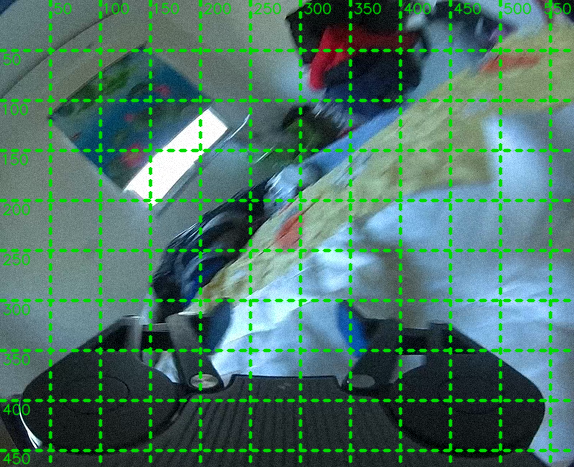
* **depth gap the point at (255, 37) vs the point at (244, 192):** 87 centimetres
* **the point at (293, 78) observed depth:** 217 centimetres
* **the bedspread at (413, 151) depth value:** 38 centimetres
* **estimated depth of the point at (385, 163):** 43 centimetres
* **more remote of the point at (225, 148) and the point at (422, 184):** the point at (225, 148)
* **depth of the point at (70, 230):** 163 centimetres
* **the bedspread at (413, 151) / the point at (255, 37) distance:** 235 centimetres
